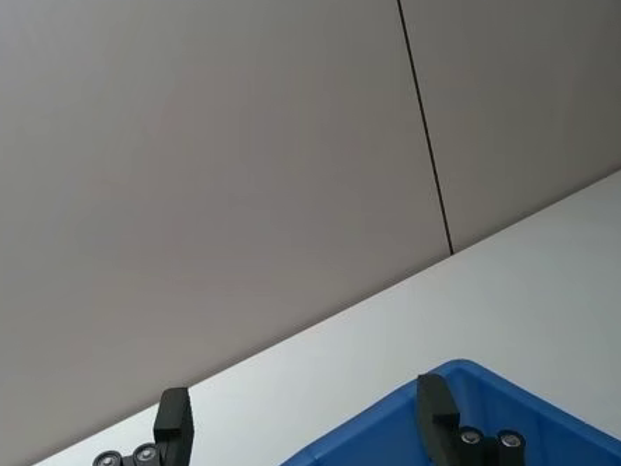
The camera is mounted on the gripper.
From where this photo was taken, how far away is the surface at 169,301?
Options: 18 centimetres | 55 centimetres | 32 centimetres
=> 55 centimetres
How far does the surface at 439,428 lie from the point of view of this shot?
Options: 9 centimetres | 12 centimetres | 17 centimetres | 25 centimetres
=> 17 centimetres
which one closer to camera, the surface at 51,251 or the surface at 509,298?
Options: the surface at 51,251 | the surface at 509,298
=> the surface at 51,251
